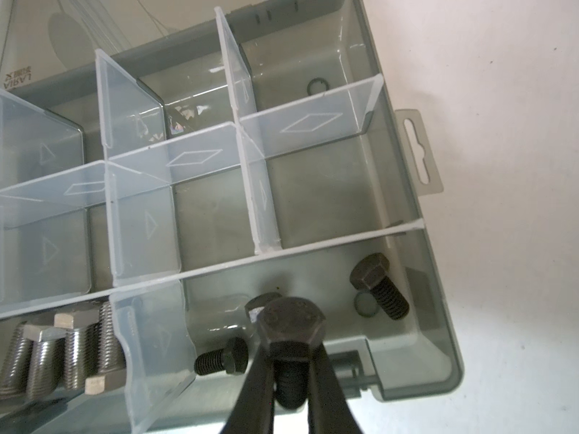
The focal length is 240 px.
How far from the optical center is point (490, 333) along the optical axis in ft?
0.479

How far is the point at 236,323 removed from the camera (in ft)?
0.540

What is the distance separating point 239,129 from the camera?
12.2 cm

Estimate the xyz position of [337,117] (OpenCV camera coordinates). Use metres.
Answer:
(0.028, -0.054, 0.141)

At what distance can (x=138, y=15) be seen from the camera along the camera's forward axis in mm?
204

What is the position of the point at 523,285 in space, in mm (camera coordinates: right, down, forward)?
(140, 38, 147)

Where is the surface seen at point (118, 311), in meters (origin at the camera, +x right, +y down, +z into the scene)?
(-0.082, 0.042, 0.117)

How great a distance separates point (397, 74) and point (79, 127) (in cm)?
24.7

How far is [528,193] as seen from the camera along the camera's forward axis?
0.152m

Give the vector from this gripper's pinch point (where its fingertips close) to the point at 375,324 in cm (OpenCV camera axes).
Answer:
(5.3, 1.4, 5.8)

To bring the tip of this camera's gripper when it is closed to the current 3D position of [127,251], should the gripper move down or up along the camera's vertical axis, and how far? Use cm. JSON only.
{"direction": "up", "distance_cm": 3.2}

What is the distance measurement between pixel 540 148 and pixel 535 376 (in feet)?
0.421

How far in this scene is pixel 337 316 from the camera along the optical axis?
0.514 ft

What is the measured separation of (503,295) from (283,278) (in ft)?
0.440

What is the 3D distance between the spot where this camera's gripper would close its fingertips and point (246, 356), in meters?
0.072

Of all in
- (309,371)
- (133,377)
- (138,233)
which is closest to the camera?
(309,371)

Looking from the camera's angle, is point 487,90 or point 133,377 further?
point 487,90

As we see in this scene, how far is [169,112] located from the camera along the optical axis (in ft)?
0.617

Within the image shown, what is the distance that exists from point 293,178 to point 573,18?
212 mm

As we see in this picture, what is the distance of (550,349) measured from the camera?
14.1 centimetres

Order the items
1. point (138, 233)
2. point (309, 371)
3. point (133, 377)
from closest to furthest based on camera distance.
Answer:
point (309, 371), point (133, 377), point (138, 233)

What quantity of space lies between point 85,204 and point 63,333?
0.082 meters

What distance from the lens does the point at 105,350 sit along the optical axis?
141 millimetres

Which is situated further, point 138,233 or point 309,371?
point 138,233

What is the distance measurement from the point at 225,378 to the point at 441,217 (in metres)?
0.170

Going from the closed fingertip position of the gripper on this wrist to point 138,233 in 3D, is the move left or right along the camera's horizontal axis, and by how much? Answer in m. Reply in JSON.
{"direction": "left", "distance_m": 0.088}

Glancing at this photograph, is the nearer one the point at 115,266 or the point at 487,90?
the point at 115,266
